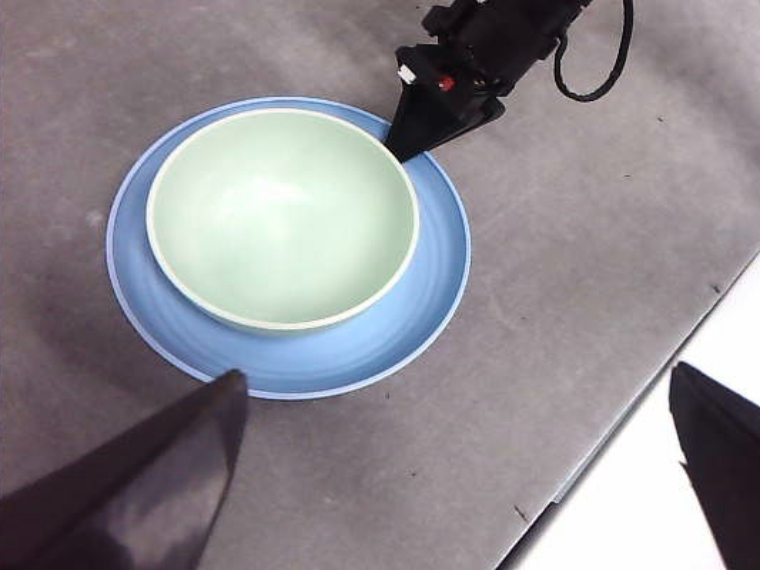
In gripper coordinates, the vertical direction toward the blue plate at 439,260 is down.
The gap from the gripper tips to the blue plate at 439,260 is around 11.1 inches.
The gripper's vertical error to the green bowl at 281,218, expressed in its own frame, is 2.5 inches down.
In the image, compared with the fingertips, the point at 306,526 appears lower.
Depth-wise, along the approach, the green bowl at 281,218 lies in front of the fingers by 10.6 inches.
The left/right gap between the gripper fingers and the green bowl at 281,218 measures 4.4 inches left.
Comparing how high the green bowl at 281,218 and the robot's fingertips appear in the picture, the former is higher.
